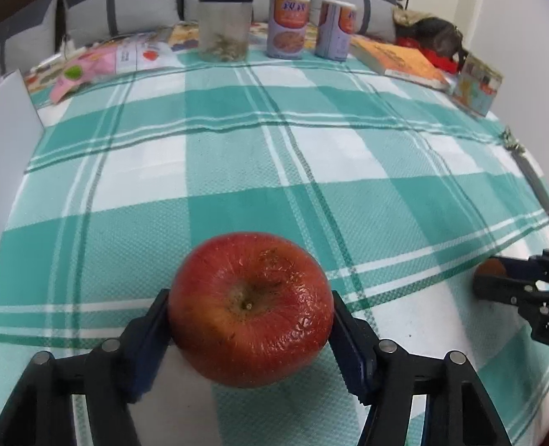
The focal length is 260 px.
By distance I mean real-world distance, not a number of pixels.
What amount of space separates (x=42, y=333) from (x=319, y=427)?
171 millimetres

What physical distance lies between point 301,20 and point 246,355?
44.0 cm

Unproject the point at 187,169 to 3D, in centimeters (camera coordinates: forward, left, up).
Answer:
(19.1, 6.7, 4.3)

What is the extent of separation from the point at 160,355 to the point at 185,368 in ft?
0.128

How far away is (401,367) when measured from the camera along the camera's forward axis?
0.210 feet

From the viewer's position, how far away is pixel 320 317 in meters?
0.087

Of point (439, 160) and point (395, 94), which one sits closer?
point (439, 160)

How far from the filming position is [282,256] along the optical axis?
0.094m

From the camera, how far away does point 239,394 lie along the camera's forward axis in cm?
10.6

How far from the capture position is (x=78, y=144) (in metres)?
0.202

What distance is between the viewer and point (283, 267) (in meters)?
0.091

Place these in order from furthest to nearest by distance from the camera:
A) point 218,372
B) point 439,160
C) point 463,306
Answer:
point 439,160 > point 463,306 > point 218,372

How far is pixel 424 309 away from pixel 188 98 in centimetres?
30.5

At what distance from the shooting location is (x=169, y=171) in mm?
188

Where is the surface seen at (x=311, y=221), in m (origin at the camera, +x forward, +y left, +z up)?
(0.174, -0.025, 0.001)

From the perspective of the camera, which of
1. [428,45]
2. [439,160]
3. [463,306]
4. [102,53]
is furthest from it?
[428,45]

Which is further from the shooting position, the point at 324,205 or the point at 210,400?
the point at 324,205

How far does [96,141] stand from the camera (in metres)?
0.206

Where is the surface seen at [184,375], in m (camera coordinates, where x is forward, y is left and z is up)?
(0.108, 0.044, -0.077)

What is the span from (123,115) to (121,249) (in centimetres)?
18.1

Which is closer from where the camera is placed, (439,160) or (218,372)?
(218,372)

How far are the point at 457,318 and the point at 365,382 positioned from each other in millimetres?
131

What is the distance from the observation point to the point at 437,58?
0.876 meters
